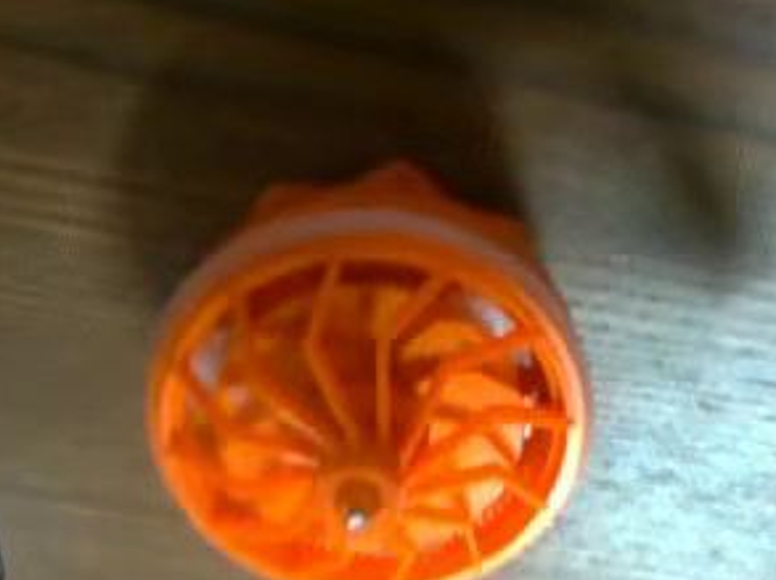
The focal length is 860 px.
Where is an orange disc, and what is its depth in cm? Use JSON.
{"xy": [372, 372], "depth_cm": 9.2}
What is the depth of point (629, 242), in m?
0.115
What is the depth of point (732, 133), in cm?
10.9
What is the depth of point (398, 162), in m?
0.111
